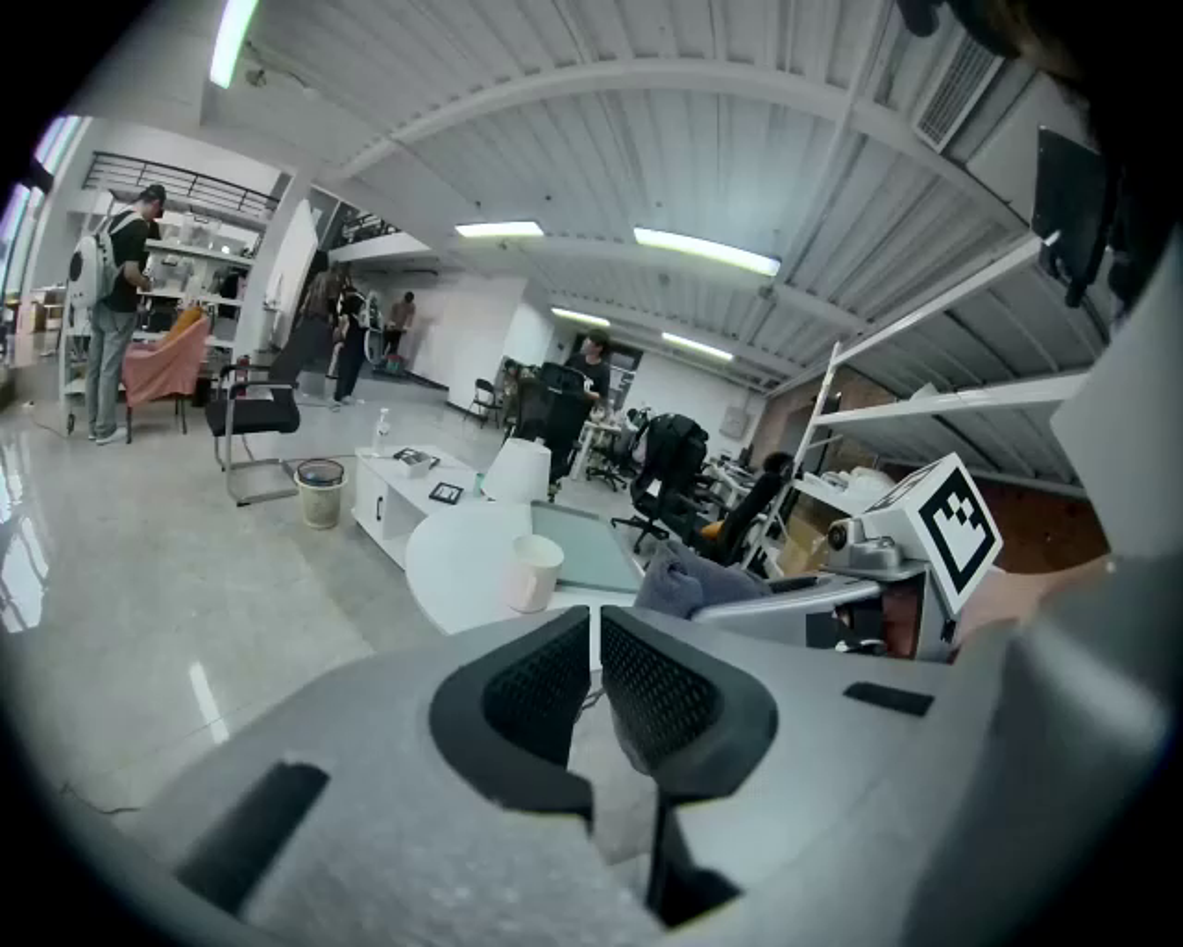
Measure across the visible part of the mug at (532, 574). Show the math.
Real size ≈ 6.7 cm
Edges: (510, 566), (555, 582)
Size in pixels = √((555 − 510)² + (582 − 566)²) = 48 px
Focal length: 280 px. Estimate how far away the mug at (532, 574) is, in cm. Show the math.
Distance from the camera = focal length × real size / size in pixels = 280 × 6.7 / 48 = 39.1 cm
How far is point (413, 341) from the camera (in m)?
4.679
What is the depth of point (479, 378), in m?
4.577
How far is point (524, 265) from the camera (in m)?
3.750
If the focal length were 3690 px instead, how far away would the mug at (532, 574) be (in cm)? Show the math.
Distance from the camera = focal length × real size / size in pixels = 3690 × 6.7 / 48 = 515.1 cm
